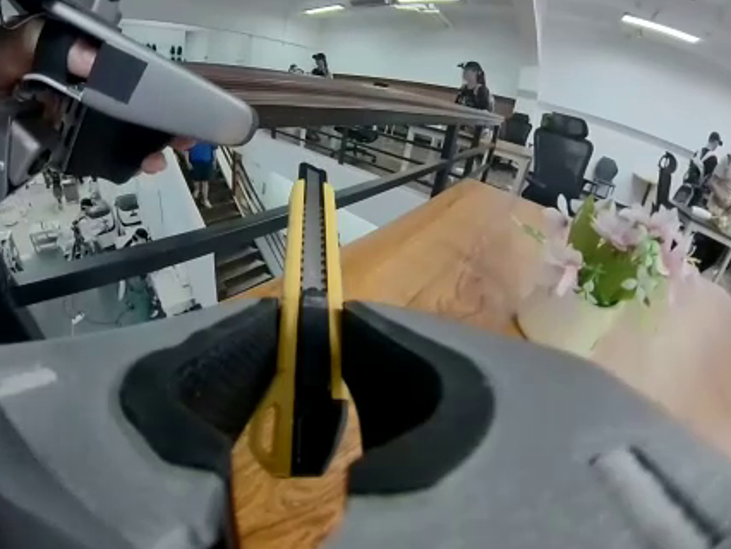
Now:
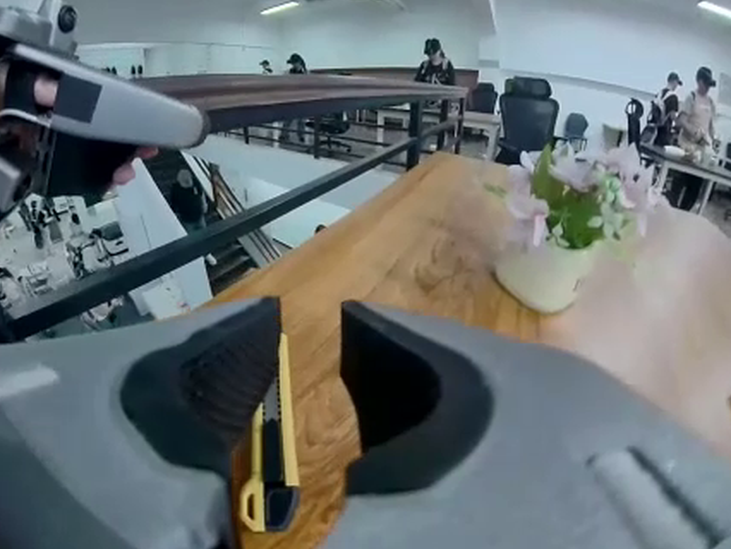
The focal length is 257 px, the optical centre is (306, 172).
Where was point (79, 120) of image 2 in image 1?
[115, 99]
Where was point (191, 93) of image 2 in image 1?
[234, 85]
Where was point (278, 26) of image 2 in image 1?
[320, 27]
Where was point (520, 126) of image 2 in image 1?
[551, 163]
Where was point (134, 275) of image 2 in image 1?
[147, 260]
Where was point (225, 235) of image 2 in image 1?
[243, 234]
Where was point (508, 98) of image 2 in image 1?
[543, 133]
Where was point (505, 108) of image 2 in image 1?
[538, 143]
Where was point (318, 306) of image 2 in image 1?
hidden
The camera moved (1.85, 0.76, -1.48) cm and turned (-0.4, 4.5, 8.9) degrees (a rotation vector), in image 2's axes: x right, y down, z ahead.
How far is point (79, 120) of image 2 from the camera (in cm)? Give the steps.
Same point in image 1: (115, 99)
Lens distortion: too large to triangulate
Estimated depth ≈ 9.3 cm
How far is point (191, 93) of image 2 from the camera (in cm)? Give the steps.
Same point in image 1: (234, 85)
Lens distortion: too large to triangulate
Estimated depth ≈ 29.3 cm
